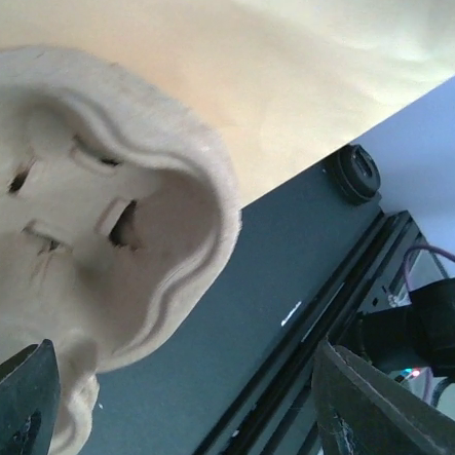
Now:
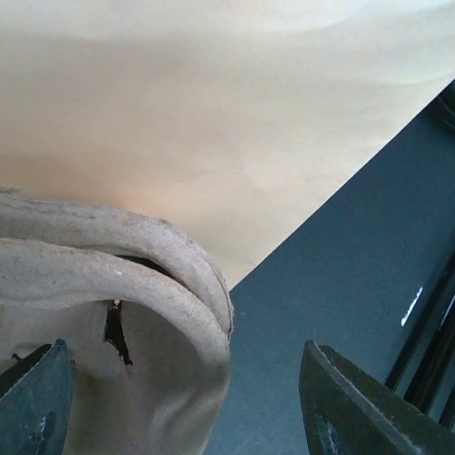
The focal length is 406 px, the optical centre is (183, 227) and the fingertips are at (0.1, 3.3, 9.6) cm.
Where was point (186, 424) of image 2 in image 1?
[186, 289]
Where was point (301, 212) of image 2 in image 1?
[277, 179]
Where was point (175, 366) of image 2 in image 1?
[191, 242]
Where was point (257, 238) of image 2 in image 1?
[242, 187]
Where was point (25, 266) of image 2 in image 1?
[152, 122]
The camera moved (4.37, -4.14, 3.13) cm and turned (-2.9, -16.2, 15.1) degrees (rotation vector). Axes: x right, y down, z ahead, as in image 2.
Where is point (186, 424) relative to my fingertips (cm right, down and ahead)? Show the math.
In image 1: (186, 289)
Lens distortion: small
Corrected for the turn = (186, 289) rotated by (2.9, 16.2, -15.1) degrees = (317, 252)
Disparity in y = 252 - 424 = -172 px
Pixels from centre = 252 - 227 = 25 px
Depth = (focal length * move down - pixels from centre * move ahead) / disparity = (406 * (-4.14) - 25 * 3.13) / (-172) = (-1680.84 - 78.25) / (-172) = -1759.09 / (-172) = 10.2 cm
Right of the camera = (x - centre x) * depth / focal length = (186 - 183) * 10.2 / 406 = 0.1 cm
Down from the camera = (y - centre y) * depth / focal length = (424 - 227) * 10.2 / 406 = 4.9 cm
From the fingertips = (right, down, depth) - fingertips = (0.1, 4.9, 10.2) - (0.1, 3.3, 9.6) = (0.0, 1.6, 0.6) cm
If I closed now, would that point be between the fingertips? maybe
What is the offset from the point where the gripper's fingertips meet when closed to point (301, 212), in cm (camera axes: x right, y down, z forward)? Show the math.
In image 1: (277, 179)
Lens distortion: small
Corrected for the turn = (277, 179) rotated by (2.9, 16.2, -15.1) degrees = (389, 110)
Disparity in y = 110 - 212 = -102 px
Pixels from centre = 110 - 227 = -117 px
Depth = (focal length * move down - pixels from centre * move ahead) / disparity = (406 * (-4.14) - (-117) * 3.13) / (-102) = (-1680.84 - (-366.21)) / (-102) = -1314.63 / (-102) = 12.9 cm
Right of the camera = (x - centre x) * depth / focal length = (301 - 183) * 12.9 / 406 = 3.7 cm
Down from the camera = (y - centre y) * depth / focal length = (212 - 227) * 12.9 / 406 = -0.5 cm
From the fingertips = (right, down, depth) - fingertips = (3.7, -0.5, 12.9) - (0.1, 3.3, 9.6) = (3.6, -3.8, 3.3) cm
If I closed now, would that point be between the fingertips? no
